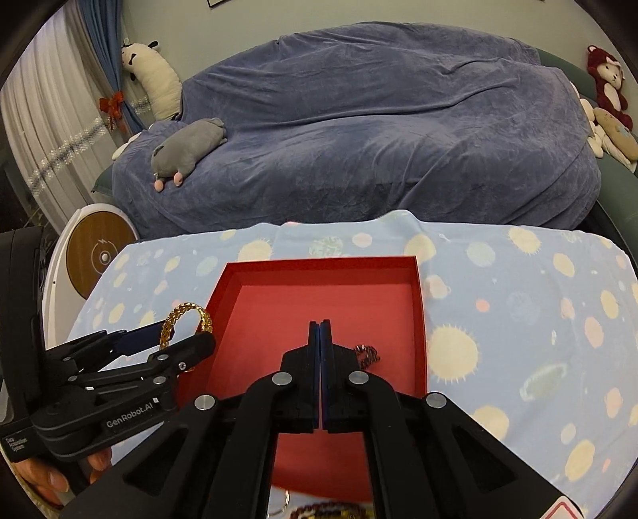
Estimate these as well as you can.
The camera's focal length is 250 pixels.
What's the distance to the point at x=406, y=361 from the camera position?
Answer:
23.2 cm
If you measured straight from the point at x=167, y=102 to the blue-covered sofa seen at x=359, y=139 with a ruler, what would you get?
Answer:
144.8 cm
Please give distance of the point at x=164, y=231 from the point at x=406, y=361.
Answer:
120.5 cm
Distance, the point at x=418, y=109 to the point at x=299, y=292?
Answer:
97.8 cm
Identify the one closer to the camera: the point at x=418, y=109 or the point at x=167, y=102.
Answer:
The point at x=418, y=109
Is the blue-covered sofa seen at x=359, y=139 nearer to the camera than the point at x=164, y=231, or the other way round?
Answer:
The blue-covered sofa seen at x=359, y=139
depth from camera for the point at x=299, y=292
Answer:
32.2 cm
